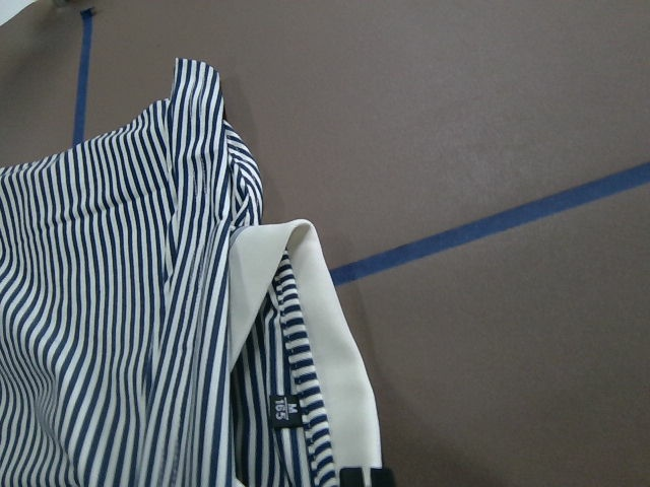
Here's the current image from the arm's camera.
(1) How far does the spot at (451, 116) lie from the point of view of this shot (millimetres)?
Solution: 263 mm.
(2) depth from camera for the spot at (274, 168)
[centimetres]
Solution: 28.5 cm.
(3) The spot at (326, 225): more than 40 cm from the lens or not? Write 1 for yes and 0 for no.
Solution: 0
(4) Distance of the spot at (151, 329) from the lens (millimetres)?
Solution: 251 mm.
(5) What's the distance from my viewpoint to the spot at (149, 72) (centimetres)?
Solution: 37.1 cm.
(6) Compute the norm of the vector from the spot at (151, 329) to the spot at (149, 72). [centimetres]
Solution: 22.1 cm.
